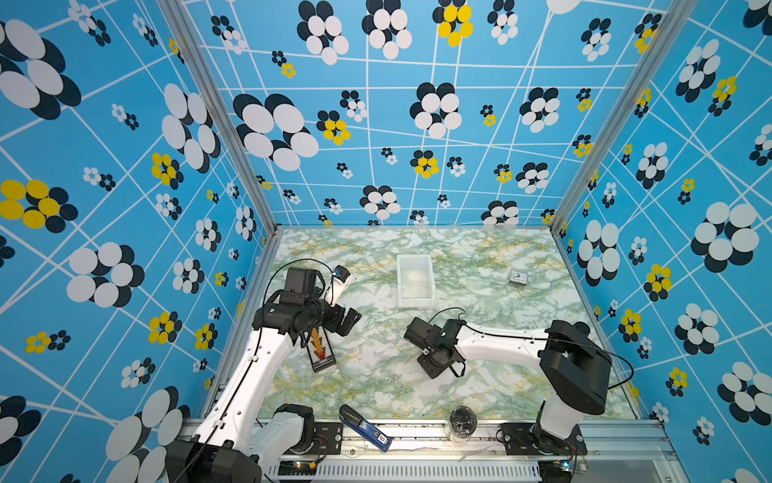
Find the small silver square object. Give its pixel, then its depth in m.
(518, 276), 1.042 m
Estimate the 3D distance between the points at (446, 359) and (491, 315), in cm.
40.1
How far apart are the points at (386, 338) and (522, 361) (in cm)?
48.3
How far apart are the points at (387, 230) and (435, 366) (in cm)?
61.6
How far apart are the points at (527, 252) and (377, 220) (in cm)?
61.0
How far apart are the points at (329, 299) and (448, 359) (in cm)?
30.5
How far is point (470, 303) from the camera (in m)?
1.00
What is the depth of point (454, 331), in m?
0.63
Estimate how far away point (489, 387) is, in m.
0.83
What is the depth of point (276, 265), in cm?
110.7
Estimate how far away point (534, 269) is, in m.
1.09
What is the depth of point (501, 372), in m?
0.86
